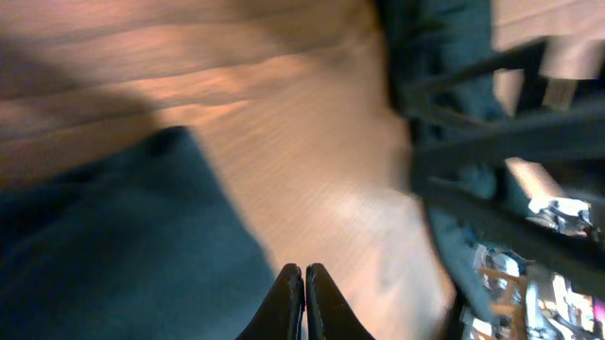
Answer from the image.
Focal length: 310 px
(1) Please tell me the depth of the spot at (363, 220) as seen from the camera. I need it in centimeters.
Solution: 28.2
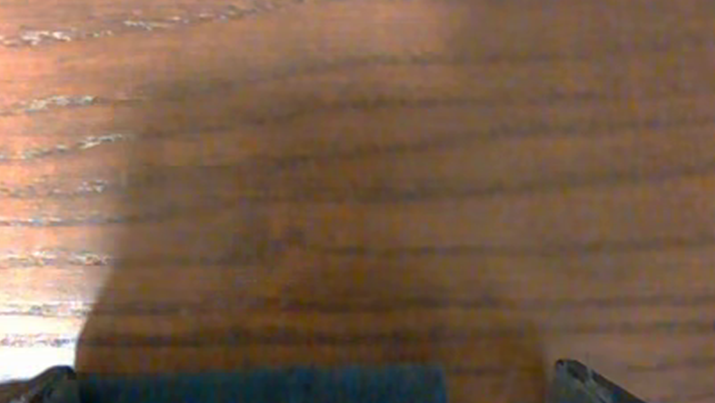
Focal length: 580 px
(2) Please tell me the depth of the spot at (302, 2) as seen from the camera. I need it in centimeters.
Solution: 9.6
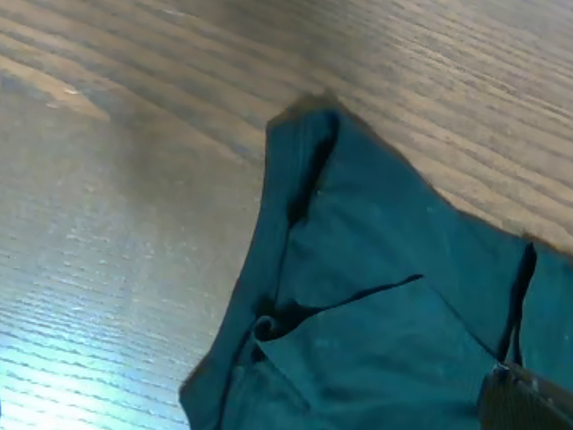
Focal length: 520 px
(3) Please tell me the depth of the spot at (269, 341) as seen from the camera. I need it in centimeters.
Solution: 28.5
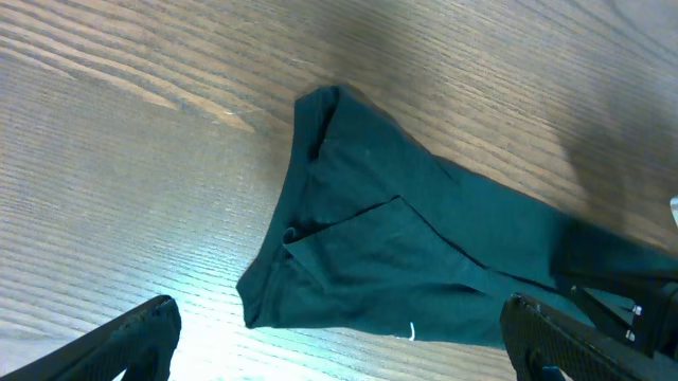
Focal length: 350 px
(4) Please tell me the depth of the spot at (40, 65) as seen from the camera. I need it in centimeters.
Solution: 24.9
